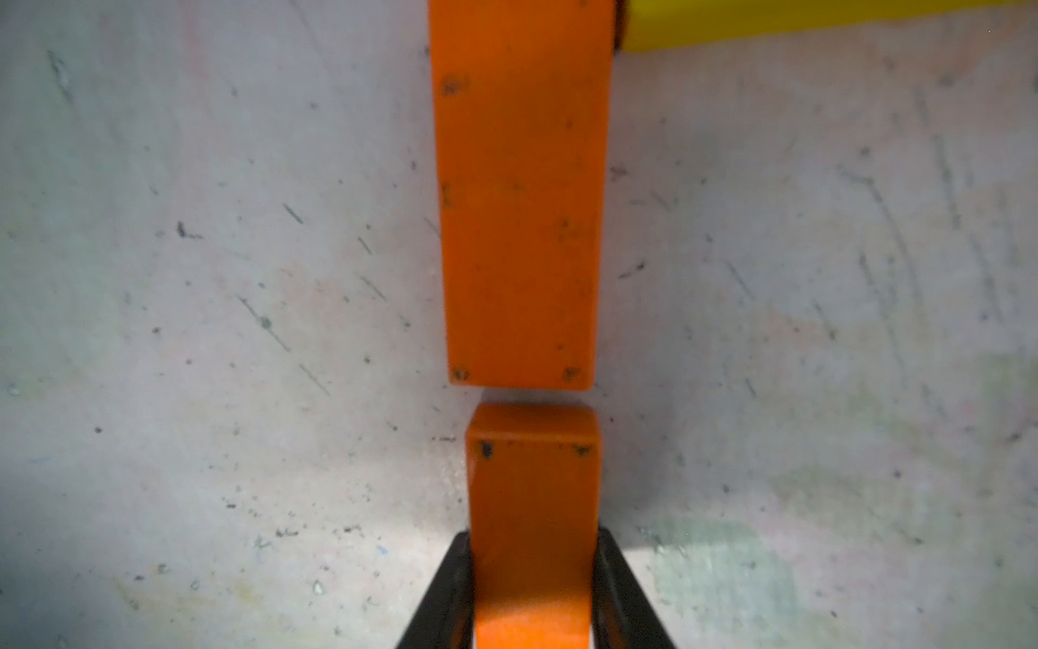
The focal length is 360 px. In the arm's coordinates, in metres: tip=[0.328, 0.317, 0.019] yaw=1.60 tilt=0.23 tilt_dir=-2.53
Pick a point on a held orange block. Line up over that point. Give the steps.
Held orange block: at (533, 494)
Where the gripper would land: (526, 544)
Gap right in the image ≈ 0.003 m
Gap up in the image ≈ 0.023 m
Image right, in the arm's axes = (cos(yaw), sin(yaw)) = (cos(1.60), sin(1.60)) = (-0.029, 1.000)
Image up, in the arm's axes = (-sin(yaw), cos(yaw)) = (-1.000, -0.029)
Move = gap right × image right + gap up × image up = 0.003 × (-0.029, 1.000) + 0.023 × (-1.000, -0.029) = (-0.023, 0.002) m
Target = tip + move = (0.328, 0.317) + (-0.023, 0.002) = (0.305, 0.319) m
Length of the move = √((-0.023)² + 0.002²) = 0.023 m
Lined up before the move (within 0.02 m)? 0.023 ≥ 0.02, so no
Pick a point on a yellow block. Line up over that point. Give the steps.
Yellow block: at (786, 22)
Where the gripper would land: (526, 544)
Gap right in the image ≈ 0.043 m
Gap up in the image ≈ 0.106 m
Image right, in the arm's axes = (cos(yaw), sin(yaw)) = (cos(1.60), sin(1.60)) = (-0.029, 1.000)
Image up, in the arm's axes = (-sin(yaw), cos(yaw)) = (-1.000, -0.029)
Move = gap right × image right + gap up × image up = 0.043 × (-0.029, 1.000) + 0.106 × (-1.000, -0.029) = (-0.107, 0.040) m
Target = tip + move = (0.328, 0.317) + (-0.107, 0.040) = (0.221, 0.357) m
Length of the move = √((-0.107)² + 0.040²) = 0.114 m
Lined up before the move (within 0.02 m)? 0.114 ≥ 0.02, so no
